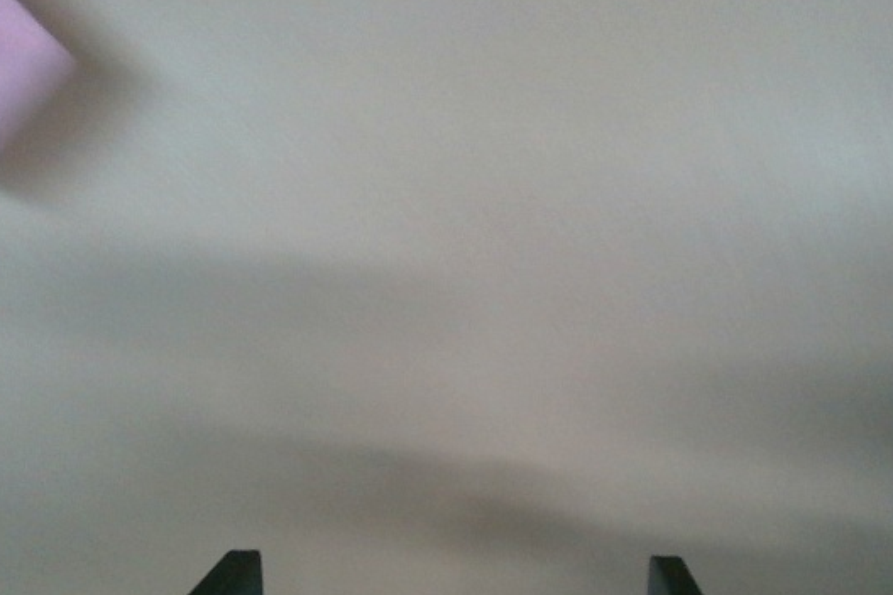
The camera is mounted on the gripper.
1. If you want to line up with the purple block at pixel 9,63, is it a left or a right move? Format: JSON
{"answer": "left"}
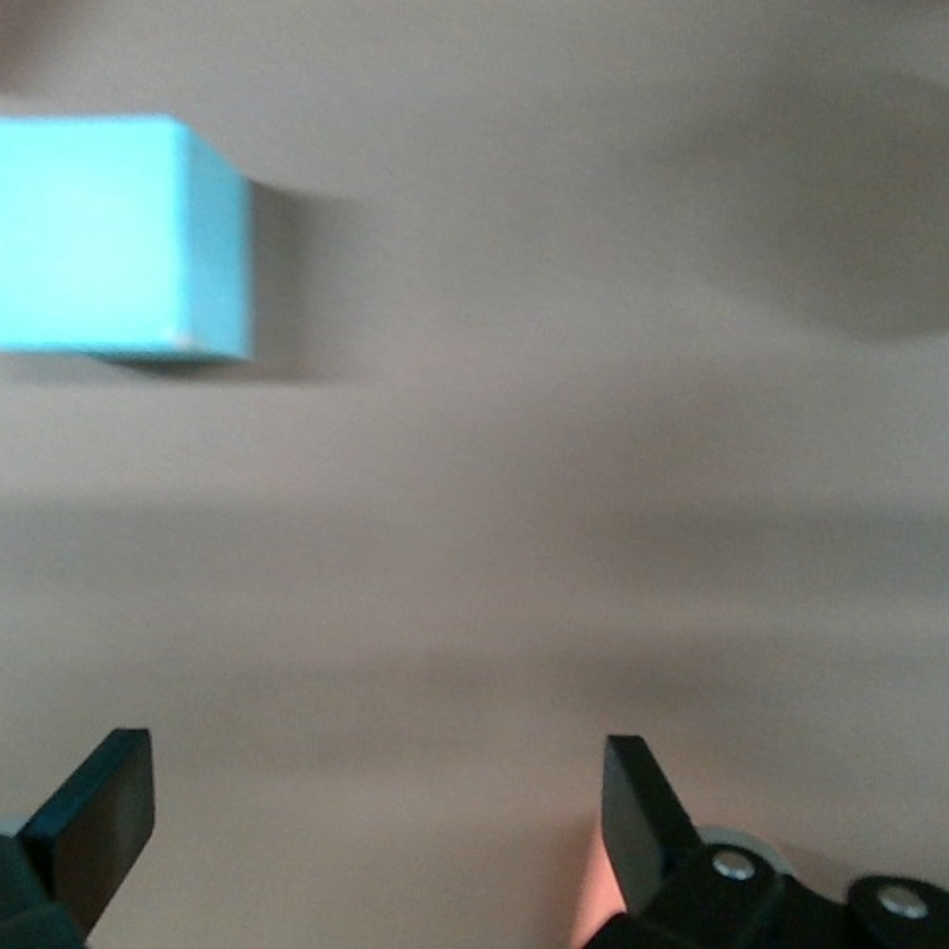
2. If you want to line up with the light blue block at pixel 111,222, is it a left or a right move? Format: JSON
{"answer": "left"}
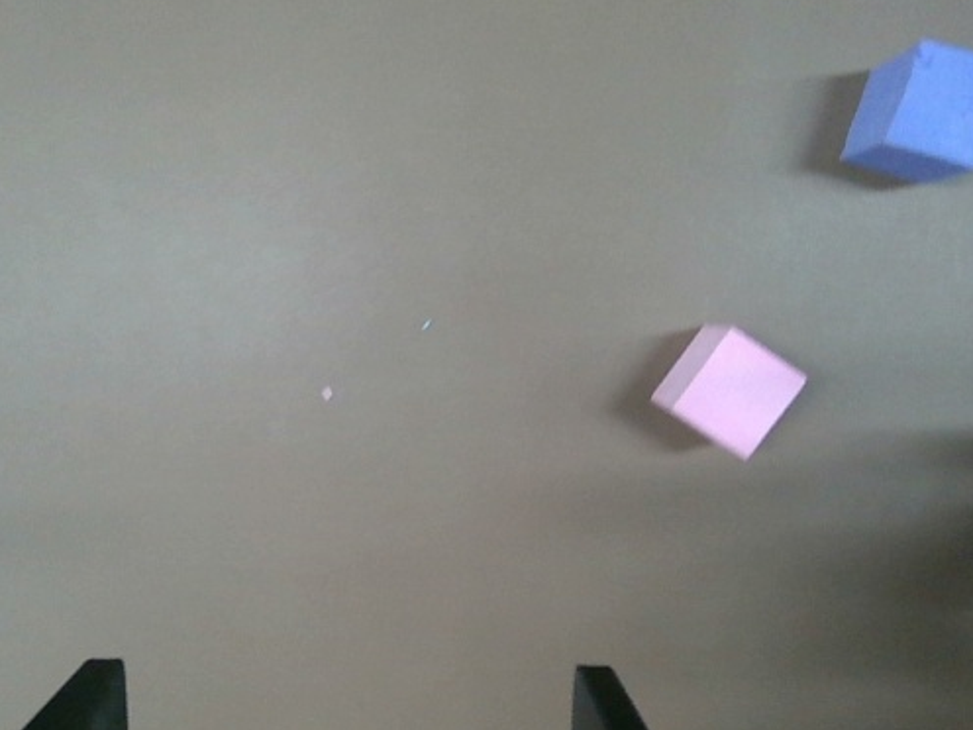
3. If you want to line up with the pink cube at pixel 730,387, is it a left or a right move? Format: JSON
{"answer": "right"}
